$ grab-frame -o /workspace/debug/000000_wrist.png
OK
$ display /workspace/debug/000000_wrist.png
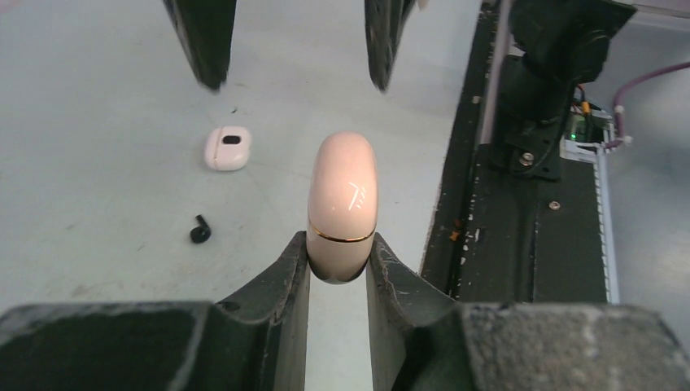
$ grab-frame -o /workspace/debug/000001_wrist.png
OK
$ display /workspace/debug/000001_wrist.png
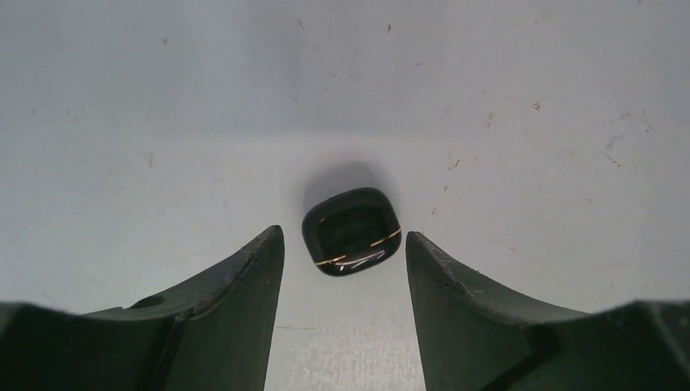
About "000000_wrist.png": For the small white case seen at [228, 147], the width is 45 millimeters.
